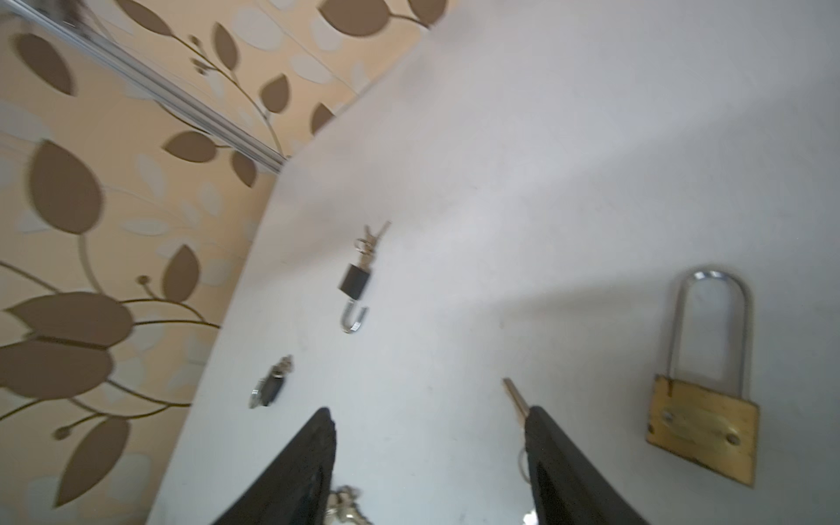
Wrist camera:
> Determine the lateral and vertical displacement of the end effector required to align it with the brass padlock at [702, 436] in the gripper frame. Answer in a sentence.
It needs 10.0 cm to the right and 1.7 cm down.
> Along the direction of approach, how far does the brass padlock at [702, 436] lie ahead of the tips? Tell me briefly.
Around 0.6 cm forward.
